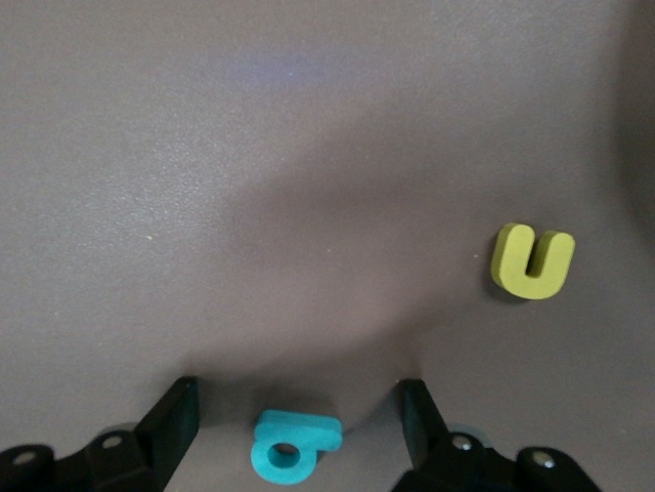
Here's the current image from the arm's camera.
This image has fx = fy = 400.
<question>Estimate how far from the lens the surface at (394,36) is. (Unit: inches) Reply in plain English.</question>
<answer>In camera coordinates, the surface at (394,36) has a depth of 5.1 in.</answer>
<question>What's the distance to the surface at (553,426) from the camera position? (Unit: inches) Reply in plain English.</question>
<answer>The surface at (553,426) sits 5.9 in from the camera.</answer>
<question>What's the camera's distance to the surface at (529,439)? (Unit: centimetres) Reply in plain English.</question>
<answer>Measured from the camera, the surface at (529,439) is 15.0 cm away.</answer>
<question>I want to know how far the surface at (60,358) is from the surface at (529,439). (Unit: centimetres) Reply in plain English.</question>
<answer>Straight-line distance, the surface at (60,358) to the surface at (529,439): 17.9 cm.</answer>
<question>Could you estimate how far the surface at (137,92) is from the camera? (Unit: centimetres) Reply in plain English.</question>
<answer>In this image, the depth of the surface at (137,92) is roughly 13.1 cm.</answer>
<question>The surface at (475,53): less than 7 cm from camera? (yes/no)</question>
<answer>No</answer>
